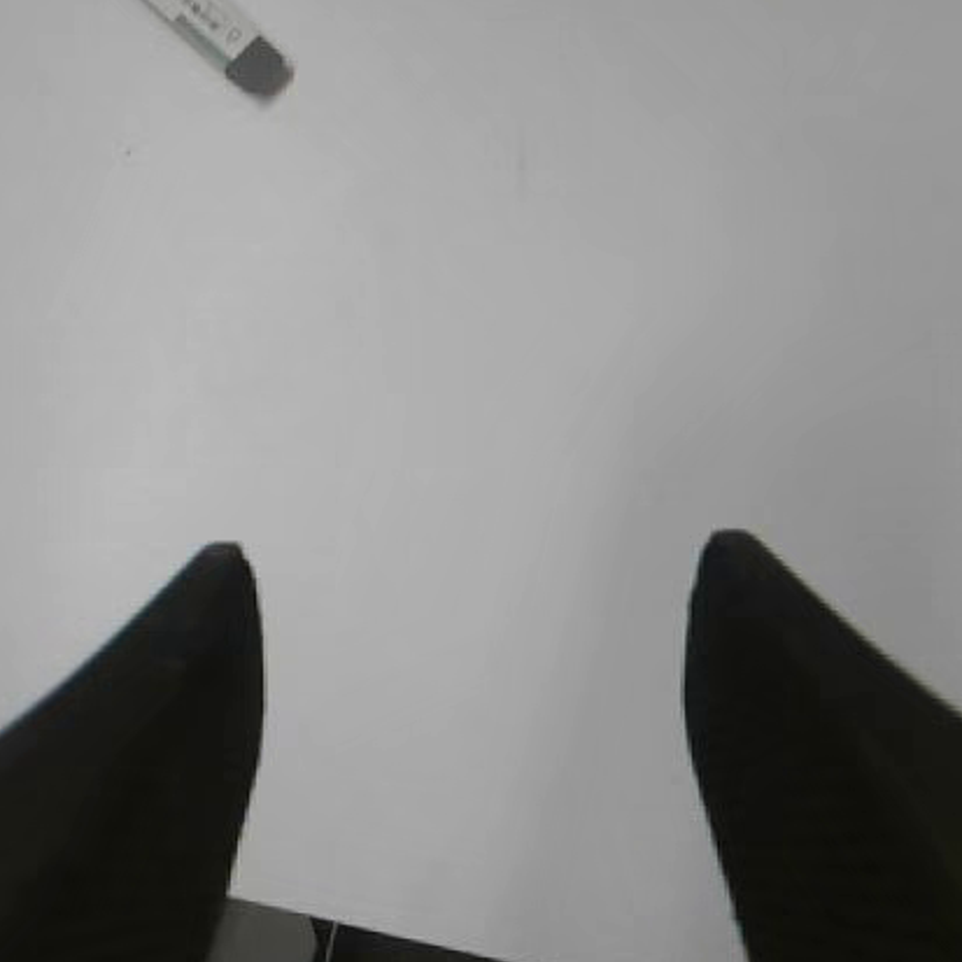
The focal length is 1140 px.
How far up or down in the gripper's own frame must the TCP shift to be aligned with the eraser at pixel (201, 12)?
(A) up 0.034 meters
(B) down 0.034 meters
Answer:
A
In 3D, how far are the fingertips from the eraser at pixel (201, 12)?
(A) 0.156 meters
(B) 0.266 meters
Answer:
B
